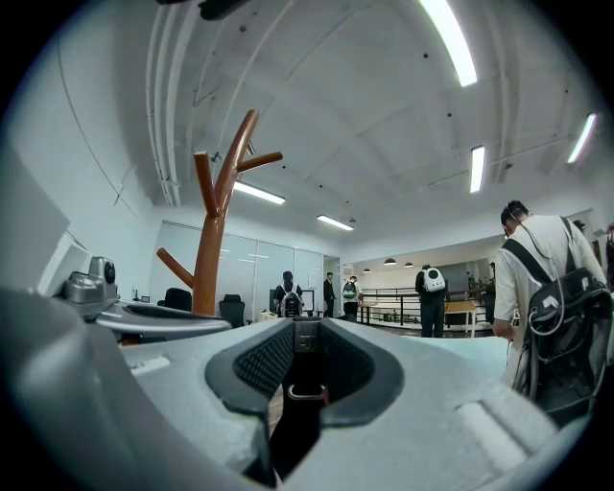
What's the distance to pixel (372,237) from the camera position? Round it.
14 feet
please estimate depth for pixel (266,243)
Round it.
11 feet
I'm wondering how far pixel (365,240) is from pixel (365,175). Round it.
7 feet
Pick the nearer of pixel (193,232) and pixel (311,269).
pixel (193,232)
